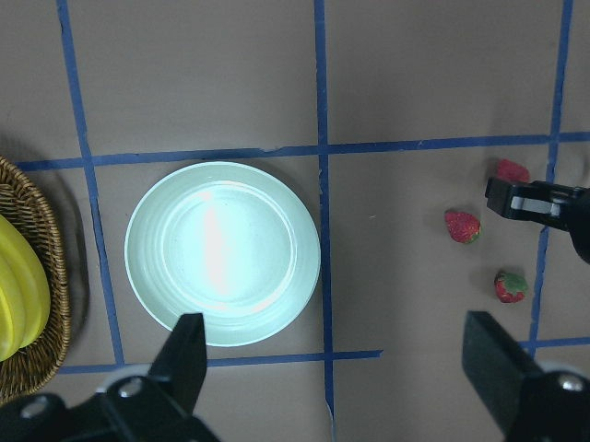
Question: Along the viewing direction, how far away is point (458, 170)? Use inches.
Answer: Somewhere near 17.7 inches.

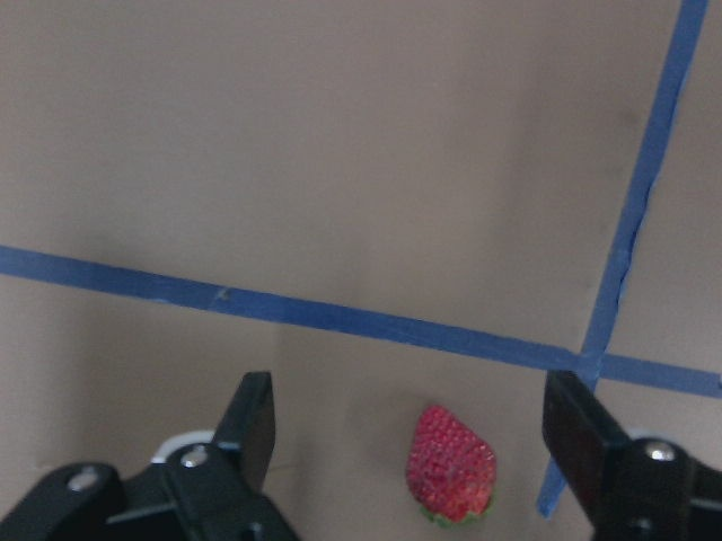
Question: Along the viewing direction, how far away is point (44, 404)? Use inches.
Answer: Somewhere near 7.4 inches.

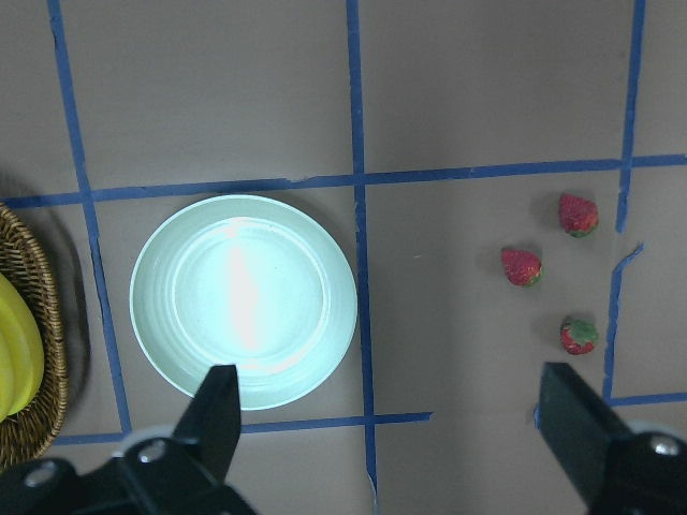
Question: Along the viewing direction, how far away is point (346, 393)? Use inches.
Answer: Somewhere near 19.3 inches.

